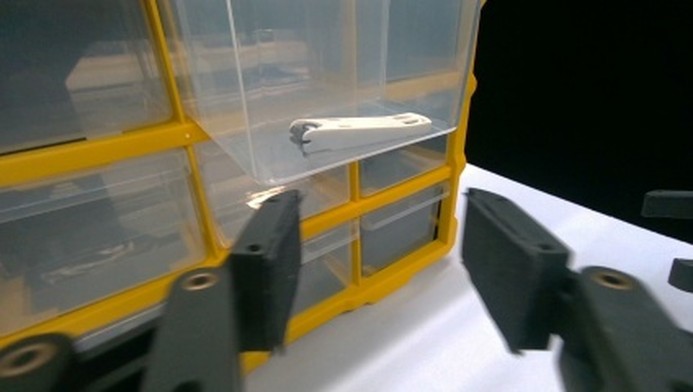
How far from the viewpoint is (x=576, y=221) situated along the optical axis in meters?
0.488

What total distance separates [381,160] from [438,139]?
75 mm

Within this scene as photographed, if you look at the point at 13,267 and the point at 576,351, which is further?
the point at 13,267

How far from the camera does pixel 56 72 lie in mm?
163

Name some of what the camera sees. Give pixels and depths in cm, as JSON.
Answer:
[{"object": "white clipper", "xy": [360, 133], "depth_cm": 15.4}]

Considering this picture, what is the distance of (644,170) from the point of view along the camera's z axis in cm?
96.6

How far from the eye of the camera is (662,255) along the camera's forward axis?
0.422 metres

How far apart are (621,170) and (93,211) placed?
1.231m

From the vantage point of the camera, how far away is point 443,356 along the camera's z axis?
0.310 m

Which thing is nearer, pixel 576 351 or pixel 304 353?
pixel 576 351

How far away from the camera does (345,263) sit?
33.6cm

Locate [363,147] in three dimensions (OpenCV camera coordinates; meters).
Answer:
(0.007, -0.022, 0.157)

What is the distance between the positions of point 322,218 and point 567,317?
8.93 inches

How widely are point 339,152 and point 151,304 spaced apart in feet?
0.546

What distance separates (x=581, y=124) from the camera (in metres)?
1.041

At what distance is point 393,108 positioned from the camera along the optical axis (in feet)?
0.894

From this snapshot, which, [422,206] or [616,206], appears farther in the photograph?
[616,206]

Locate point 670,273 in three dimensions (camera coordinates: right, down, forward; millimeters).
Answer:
(228, 54, 248)
